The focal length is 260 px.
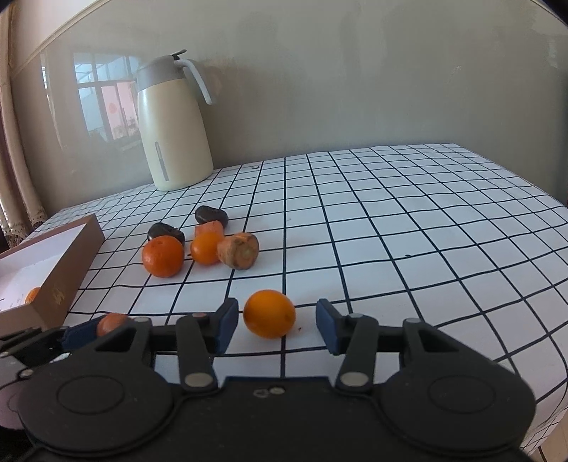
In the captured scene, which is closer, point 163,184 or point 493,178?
point 493,178

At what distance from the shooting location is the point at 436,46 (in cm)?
40.6

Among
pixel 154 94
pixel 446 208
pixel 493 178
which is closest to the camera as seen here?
pixel 446 208

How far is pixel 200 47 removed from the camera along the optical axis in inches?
17.46

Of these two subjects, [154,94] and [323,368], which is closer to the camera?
[323,368]

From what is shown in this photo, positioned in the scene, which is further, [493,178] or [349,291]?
[493,178]

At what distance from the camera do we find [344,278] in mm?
205

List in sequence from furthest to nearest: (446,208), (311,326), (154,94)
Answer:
(154,94)
(446,208)
(311,326)

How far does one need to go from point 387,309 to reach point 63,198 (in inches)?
35.18

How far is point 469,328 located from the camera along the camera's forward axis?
0.134 metres

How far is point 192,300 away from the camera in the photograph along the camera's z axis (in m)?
0.212

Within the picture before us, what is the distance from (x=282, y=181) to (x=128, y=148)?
1.398 feet

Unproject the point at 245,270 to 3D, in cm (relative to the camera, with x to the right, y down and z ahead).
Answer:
(-2.9, 2.6, 23.5)

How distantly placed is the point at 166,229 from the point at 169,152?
0.807 feet

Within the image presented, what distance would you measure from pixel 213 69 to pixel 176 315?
0.513 m

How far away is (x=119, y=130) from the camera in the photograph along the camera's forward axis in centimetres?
53.4

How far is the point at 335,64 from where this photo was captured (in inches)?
18.14

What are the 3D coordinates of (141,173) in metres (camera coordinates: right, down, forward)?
(-0.345, -0.171, 0.591)

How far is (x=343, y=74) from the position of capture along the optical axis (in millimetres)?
471

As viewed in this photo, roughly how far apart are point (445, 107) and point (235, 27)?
0.511 meters

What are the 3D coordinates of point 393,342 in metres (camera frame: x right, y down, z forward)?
(0.042, 0.036, 0.084)

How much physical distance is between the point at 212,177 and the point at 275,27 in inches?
14.00

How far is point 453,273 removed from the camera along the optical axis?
7.14 inches
